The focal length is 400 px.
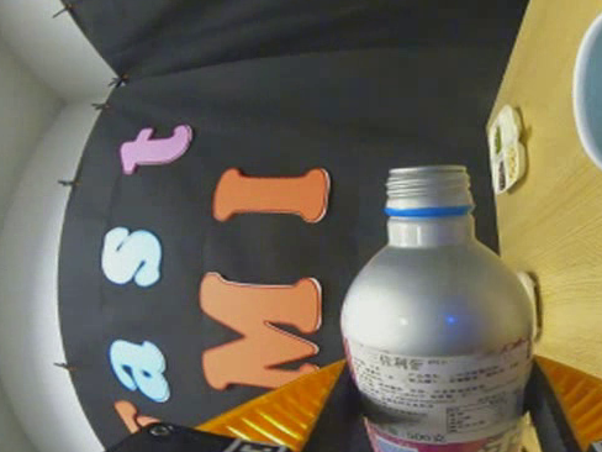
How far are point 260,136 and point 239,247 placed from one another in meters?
0.310

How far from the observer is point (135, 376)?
974mm

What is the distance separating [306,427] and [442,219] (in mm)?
76

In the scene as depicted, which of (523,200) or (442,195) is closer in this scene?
(442,195)

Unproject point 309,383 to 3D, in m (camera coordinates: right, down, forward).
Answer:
(0.000, 0.058, 0.122)

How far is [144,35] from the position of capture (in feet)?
3.014

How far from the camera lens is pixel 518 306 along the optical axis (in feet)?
0.329

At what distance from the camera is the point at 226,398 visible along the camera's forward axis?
0.888 meters

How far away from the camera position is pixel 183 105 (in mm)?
1075

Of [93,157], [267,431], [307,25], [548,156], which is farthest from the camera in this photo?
[93,157]

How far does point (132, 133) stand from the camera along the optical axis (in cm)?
112.3

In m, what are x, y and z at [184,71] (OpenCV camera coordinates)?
(-0.379, -0.509, 1.095)

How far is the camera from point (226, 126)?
3.338ft

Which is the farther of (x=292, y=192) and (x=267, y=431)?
(x=292, y=192)

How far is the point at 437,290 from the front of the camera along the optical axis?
0.332 ft

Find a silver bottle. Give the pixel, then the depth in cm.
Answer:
(438, 304), 9.9 cm

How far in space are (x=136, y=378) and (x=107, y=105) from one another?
0.936 m

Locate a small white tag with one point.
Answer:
(505,147)

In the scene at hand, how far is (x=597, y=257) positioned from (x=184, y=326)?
2.985ft
